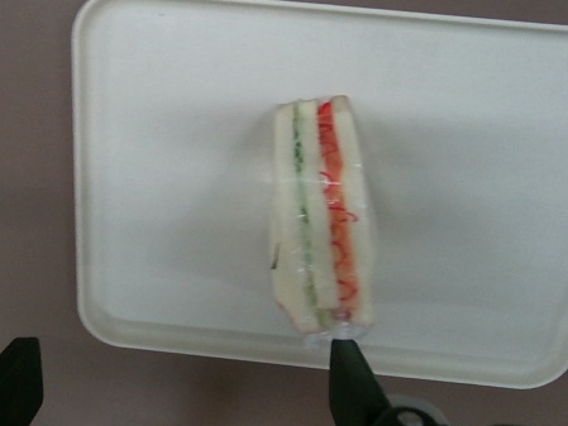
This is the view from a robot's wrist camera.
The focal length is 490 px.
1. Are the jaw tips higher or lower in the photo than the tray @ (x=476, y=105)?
lower
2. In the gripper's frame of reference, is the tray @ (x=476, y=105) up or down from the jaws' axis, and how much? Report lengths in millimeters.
up 79
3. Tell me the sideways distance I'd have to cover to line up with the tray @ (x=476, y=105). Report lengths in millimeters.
right 178
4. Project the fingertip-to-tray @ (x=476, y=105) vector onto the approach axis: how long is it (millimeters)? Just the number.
172
